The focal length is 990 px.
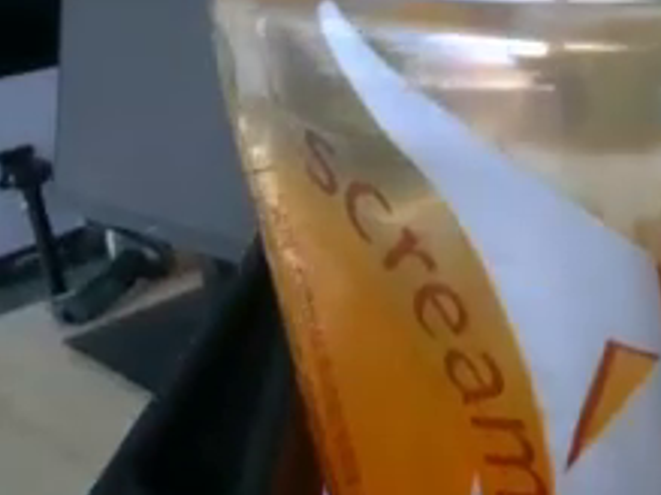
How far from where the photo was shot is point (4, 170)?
1.38 meters

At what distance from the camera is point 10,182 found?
4.568 feet

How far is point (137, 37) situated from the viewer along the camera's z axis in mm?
821

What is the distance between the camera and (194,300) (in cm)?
96.9

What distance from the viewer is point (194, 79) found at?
2.380 ft

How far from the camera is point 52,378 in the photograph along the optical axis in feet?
2.87

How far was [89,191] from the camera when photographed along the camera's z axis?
3.091ft

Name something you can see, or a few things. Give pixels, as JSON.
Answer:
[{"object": "bottle", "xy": [599, 300]}]

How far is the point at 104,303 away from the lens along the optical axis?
1017 mm

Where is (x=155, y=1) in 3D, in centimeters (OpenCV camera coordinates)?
(-12.8, -18.7, 78.3)
